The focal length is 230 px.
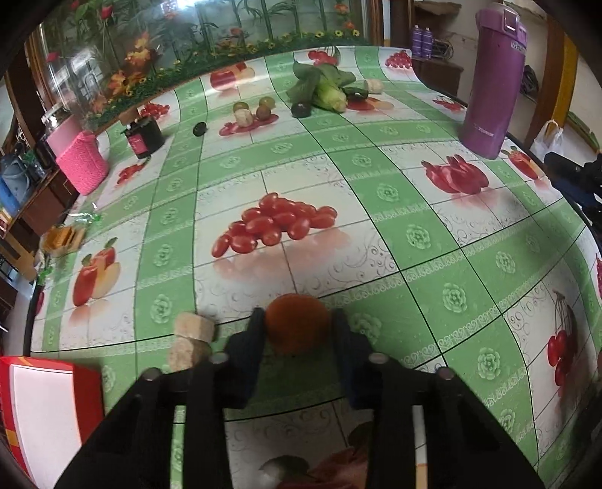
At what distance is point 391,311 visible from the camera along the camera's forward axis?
0.13 m

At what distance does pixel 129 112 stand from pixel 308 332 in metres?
0.39

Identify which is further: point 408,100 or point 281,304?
point 408,100

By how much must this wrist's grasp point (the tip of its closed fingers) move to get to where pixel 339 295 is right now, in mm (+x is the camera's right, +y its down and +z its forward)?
(24, -10, 6)

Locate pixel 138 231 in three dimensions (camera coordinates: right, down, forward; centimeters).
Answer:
(-16.2, -2.3, 19.3)

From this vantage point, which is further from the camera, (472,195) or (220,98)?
(220,98)

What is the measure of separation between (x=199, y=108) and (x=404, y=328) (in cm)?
48.3

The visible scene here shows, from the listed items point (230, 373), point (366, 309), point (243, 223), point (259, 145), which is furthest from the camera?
point (259, 145)

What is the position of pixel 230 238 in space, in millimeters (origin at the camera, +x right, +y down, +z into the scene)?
(-51, -12, 170)

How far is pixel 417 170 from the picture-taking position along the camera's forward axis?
0.641 feet

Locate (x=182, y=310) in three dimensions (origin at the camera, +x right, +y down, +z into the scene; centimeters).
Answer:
(-7.9, 3.9, 14.0)

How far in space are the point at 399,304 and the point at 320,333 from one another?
2.15 inches

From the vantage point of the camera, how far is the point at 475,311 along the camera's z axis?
0.12 metres

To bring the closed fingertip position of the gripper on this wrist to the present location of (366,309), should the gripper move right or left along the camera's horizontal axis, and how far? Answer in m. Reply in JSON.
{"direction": "right", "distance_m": 0.040}

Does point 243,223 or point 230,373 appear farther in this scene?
point 243,223

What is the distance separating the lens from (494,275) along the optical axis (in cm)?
12.7

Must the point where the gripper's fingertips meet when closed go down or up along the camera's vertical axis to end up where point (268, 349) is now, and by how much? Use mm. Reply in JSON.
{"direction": "down", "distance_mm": 19}

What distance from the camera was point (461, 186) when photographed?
180 mm

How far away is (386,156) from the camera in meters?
0.21

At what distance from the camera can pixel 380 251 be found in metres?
0.15

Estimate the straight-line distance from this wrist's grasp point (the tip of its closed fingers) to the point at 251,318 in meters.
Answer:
0.03

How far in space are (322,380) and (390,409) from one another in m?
0.06

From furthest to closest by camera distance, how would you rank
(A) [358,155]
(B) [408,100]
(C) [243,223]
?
(B) [408,100]
(A) [358,155]
(C) [243,223]

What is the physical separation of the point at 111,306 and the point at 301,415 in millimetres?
174

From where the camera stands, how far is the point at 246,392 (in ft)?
0.22

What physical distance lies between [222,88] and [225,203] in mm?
342

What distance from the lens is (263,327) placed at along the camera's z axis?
105mm
